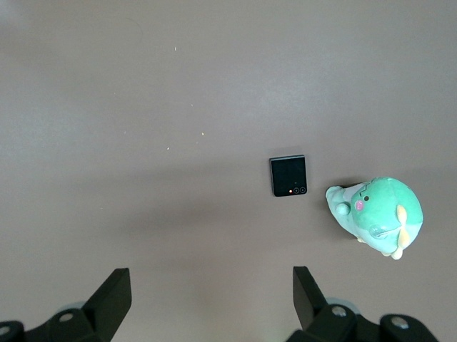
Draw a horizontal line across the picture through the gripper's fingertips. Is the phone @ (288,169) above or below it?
The phone @ (288,169) appears above the gripper's fingertips in the picture.
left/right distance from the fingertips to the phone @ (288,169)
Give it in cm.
Estimate: 13.7cm right.
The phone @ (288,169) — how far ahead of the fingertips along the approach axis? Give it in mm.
Close to 425mm.
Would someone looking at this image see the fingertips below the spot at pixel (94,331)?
No.
